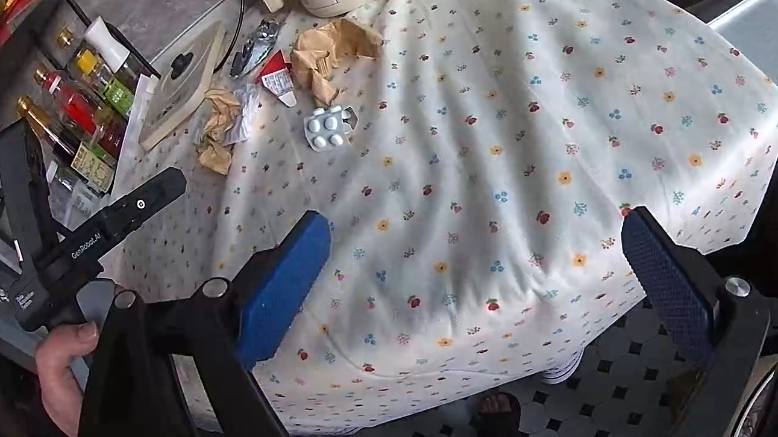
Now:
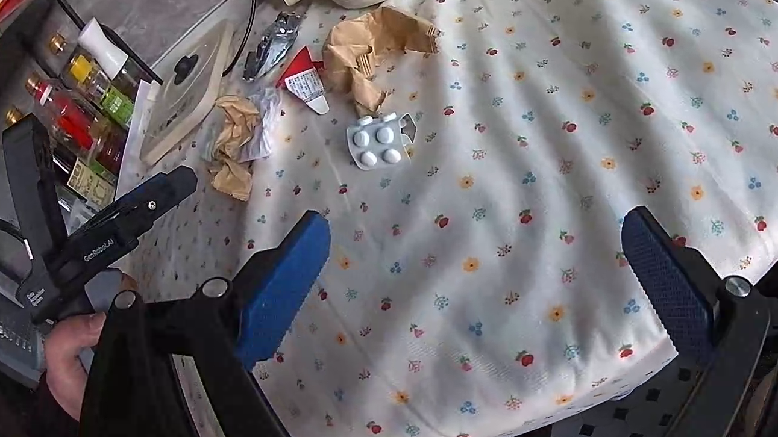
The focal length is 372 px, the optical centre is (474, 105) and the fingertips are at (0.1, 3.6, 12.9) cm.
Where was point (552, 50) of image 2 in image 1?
[472, 57]
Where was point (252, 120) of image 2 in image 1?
[234, 110]
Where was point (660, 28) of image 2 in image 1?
[564, 38]
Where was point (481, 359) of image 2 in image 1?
[383, 300]
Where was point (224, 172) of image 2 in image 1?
[209, 151]
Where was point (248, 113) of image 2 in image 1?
[231, 104]
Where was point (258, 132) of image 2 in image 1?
[239, 121]
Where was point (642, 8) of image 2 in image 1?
[551, 20]
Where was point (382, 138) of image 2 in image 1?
[328, 125]
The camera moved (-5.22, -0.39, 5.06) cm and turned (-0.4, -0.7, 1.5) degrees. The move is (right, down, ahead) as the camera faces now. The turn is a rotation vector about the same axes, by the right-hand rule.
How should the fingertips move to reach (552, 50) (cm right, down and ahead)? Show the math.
Same point in image 1: (472, 57)
Lens distortion: small
Without the rotation = (472, 57) rotated by (0.4, 0.7, -1.5) degrees = (475, 54)
Disparity in x = 475 − 552 = -77 px
Pixels from centre = 475 − 474 = 1 px
Depth = (focal length × move right − pixels from centre × move ahead) ÷ disparity = (372 × (-5.22) − 1 × 5.06) ÷ (-77) = (-1941.84 − 5.06) ÷ (-77) = -1946.9 ÷ (-77) = 25.3 cm
Right of the camera = (x − centre x) × depth ÷ focal length = (552 − 474) × 25.3 ÷ 372 = 5.3 cm
Down from the camera = (y − centre y) × depth ÷ focal length = (50 − 105) × 25.3 ÷ 372 = -3.7 cm
Offset = (right, down, depth) − fingertips = (5.3, -3.7, 25.3) − (0.1, 3.6, 12.9) = (5.2, -7.3, 12.4) cm
Would the fingertips close on that exact spot? no
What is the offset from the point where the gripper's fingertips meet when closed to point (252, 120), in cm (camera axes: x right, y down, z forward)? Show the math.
Same point in image 1: (234, 110)
Lens distortion: too large to triangulate
Estimated depth ≈ 28.3 cm
Right of the camera ≈ -19.4 cm
Down from the camera ≈ 1.3 cm
Offset = (right, down, depth) − fingertips = (-19.4, 1.3, 28.3) − (0.1, 3.6, 12.9) = (-19.5, -2.3, 15.4) cm
Would the fingertips close on that exact spot? no
